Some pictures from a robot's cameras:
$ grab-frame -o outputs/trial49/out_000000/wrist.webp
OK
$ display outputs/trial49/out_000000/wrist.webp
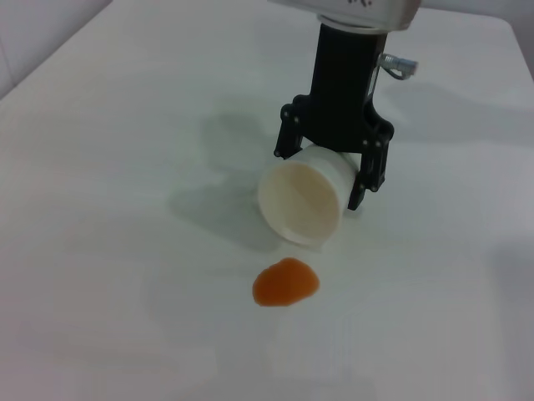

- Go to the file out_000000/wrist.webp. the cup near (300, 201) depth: 0.397m
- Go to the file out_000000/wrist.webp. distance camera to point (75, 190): 0.452m
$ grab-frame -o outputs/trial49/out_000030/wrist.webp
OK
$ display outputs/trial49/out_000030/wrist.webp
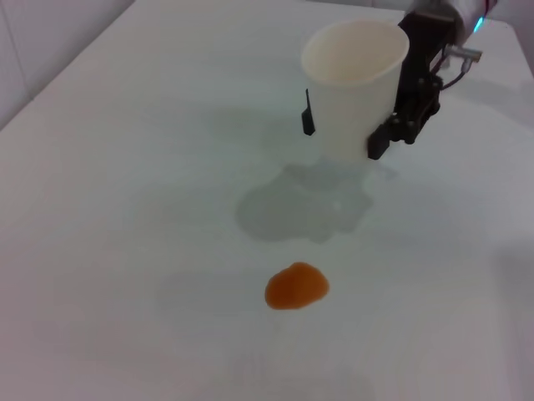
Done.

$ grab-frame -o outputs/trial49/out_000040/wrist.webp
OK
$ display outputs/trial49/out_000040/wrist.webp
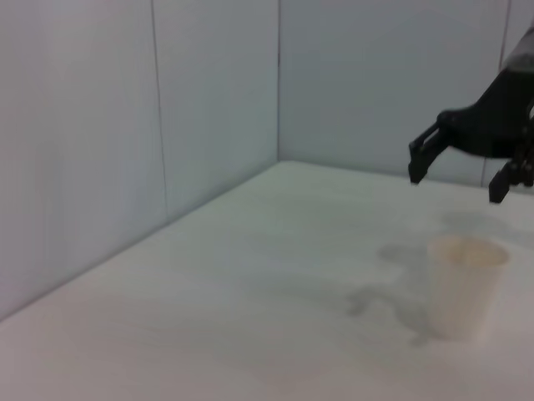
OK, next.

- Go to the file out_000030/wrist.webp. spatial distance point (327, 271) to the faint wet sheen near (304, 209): 0.077m
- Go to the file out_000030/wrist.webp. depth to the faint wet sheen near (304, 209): 0.473m
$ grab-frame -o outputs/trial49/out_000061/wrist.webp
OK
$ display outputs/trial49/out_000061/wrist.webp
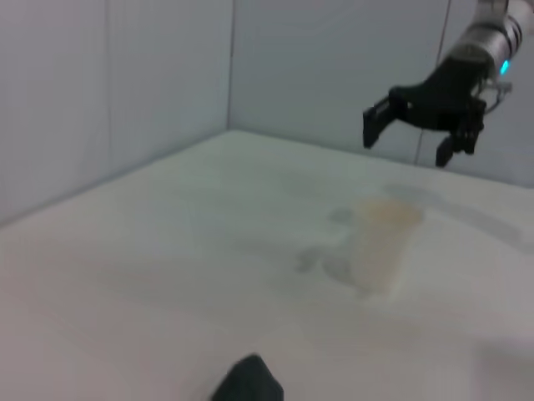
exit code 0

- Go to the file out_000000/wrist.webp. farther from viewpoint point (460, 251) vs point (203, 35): point (203, 35)
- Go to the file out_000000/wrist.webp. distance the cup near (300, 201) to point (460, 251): 0.143m
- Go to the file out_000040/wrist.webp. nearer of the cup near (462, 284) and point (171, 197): the cup near (462, 284)
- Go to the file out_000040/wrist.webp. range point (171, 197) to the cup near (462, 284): 0.418m
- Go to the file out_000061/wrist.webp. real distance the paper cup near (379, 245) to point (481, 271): 0.167m
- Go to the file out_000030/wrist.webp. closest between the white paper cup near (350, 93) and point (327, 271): the white paper cup near (350, 93)
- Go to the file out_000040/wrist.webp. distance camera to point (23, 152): 0.501m
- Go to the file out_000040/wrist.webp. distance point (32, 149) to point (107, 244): 0.159m
